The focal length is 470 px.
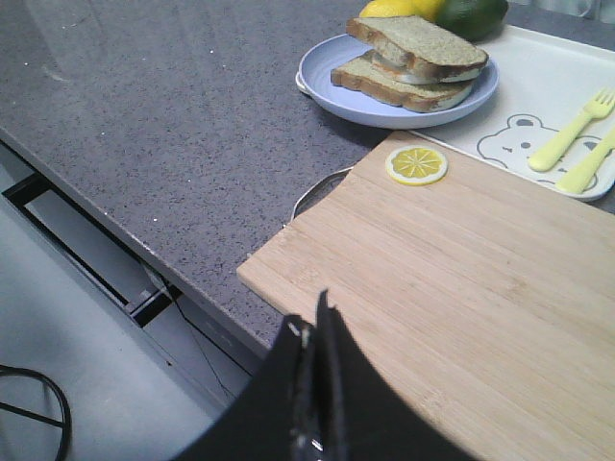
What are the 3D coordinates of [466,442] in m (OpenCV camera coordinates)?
(0.098, 0.135, 0.289)

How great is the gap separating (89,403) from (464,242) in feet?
3.974

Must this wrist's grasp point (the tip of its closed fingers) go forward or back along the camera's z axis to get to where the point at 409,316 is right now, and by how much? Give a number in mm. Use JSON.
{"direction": "forward", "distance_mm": 234}

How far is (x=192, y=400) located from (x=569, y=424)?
1.111m

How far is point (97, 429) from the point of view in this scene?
3.977 feet

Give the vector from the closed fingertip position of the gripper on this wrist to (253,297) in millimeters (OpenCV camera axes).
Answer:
(-46, 33, 279)

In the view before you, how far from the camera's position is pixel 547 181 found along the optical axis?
0.446 meters

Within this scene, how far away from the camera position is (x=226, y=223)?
45.9cm

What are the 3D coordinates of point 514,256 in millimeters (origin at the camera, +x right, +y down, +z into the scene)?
(166, 30, 376)

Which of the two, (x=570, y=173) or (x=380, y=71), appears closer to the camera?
(x=570, y=173)

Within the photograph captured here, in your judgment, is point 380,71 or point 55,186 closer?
point 380,71

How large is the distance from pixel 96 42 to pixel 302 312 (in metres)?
0.630

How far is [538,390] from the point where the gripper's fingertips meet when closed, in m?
0.250

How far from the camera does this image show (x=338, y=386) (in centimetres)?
8.0

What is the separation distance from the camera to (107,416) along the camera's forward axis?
1.235 meters

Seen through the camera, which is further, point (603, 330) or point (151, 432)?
point (151, 432)

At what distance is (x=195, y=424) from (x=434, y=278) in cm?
102.2

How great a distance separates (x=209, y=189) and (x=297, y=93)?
191mm

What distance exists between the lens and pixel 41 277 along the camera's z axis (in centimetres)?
157.6

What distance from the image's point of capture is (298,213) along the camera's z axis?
1.492 feet

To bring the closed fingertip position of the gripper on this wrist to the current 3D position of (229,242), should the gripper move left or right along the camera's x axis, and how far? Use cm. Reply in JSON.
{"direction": "left", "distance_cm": 7.3}

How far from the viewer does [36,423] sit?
1.239 meters

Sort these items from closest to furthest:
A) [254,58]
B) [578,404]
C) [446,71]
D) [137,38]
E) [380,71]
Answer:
[578,404] < [446,71] < [380,71] < [254,58] < [137,38]

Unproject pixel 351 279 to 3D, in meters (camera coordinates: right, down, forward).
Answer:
(0.037, 0.048, 0.378)

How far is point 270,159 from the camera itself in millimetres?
518

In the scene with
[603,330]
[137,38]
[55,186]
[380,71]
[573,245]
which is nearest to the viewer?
[603,330]

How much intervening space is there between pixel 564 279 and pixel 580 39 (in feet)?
1.372
